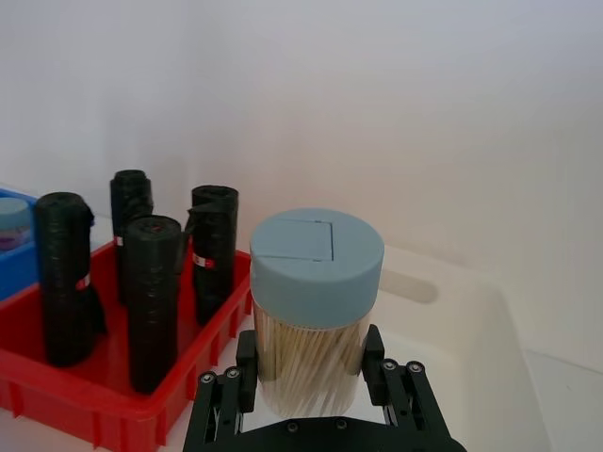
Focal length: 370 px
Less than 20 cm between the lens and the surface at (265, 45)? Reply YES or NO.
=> NO
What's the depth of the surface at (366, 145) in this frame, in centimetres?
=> 46
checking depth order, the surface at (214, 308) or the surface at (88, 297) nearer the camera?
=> surface at (88, 297)
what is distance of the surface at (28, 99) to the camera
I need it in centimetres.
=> 58
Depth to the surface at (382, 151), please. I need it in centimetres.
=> 45
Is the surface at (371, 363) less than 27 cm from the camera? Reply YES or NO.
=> YES
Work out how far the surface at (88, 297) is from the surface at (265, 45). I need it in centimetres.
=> 34
